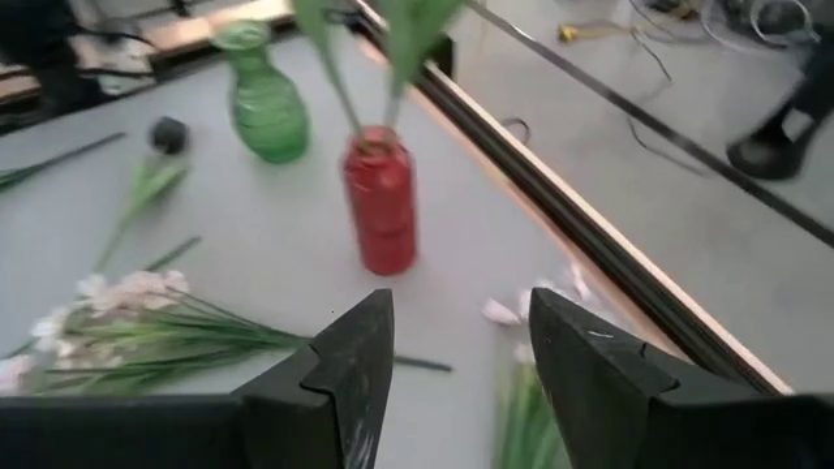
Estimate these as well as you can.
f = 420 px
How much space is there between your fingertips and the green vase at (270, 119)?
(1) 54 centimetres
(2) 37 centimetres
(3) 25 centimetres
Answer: (2)
